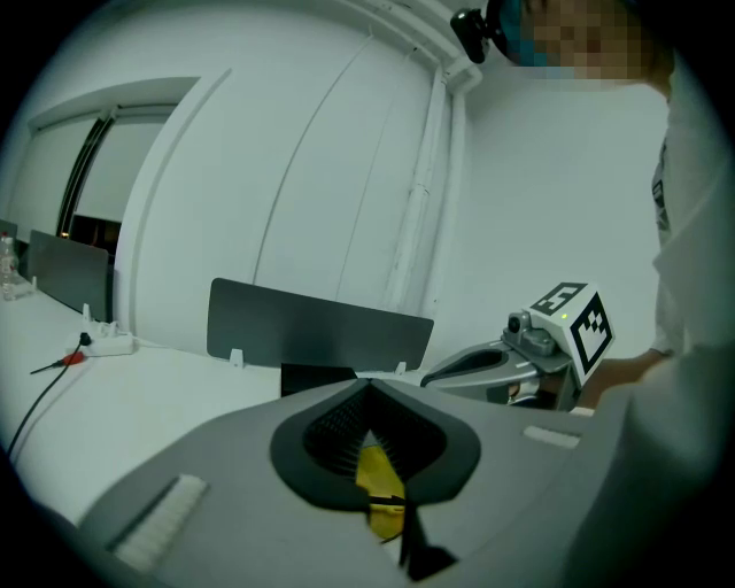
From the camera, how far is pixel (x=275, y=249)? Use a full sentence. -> Measured from the camera, pixel (x=275, y=249) is 21.3 inches away.
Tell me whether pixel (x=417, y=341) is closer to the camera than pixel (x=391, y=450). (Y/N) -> N
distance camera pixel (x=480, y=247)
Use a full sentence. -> The depth of pixel (x=480, y=247) is 32.7 inches.
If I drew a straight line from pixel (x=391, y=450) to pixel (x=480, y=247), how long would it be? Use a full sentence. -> The distance separating pixel (x=391, y=450) and pixel (x=480, y=247) is roughly 40.1 inches.
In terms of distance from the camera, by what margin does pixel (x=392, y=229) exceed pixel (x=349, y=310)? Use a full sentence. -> Measured from the camera, pixel (x=392, y=229) sits behind pixel (x=349, y=310) by 6.7 inches.
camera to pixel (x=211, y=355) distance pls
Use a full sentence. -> The depth of pixel (x=211, y=355) is 15.3 inches.
